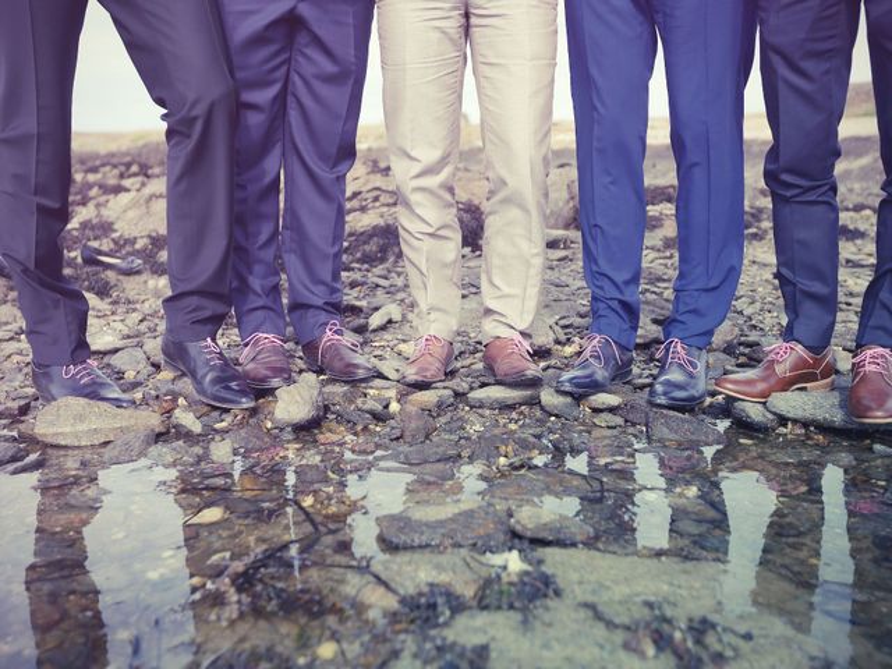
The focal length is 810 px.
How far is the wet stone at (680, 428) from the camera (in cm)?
246.5
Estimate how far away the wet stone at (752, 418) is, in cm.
252.8
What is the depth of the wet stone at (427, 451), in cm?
232.0
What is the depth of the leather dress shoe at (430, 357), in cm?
288.9
